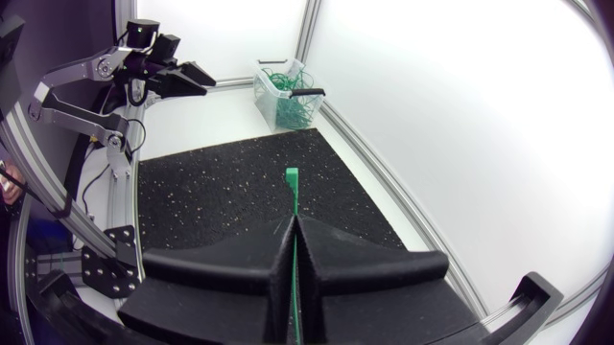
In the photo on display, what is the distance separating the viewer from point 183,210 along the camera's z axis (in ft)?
1.460

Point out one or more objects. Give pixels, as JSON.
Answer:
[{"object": "tie", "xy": [293, 175]}]

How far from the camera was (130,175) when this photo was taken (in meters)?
0.440

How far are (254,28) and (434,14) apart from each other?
66.1 cm

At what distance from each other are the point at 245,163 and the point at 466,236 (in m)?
0.647

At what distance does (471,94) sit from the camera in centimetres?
37.1

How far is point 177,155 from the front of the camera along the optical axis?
55.1 cm

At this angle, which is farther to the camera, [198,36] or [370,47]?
[198,36]

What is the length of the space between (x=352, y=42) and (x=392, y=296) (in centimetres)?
79.2

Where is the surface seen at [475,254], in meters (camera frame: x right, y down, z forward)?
(0.478, 0.251, 0.402)

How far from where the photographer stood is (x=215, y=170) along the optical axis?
21.47 inches

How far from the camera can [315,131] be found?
0.740 metres

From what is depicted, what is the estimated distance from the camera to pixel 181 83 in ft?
1.097

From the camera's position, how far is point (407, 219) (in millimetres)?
564

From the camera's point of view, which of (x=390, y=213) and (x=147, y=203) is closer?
(x=147, y=203)

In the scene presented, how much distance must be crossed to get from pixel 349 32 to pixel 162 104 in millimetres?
758

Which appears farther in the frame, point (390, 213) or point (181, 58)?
point (181, 58)

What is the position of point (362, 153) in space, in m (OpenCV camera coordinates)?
(0.212, -0.026, 0.700)
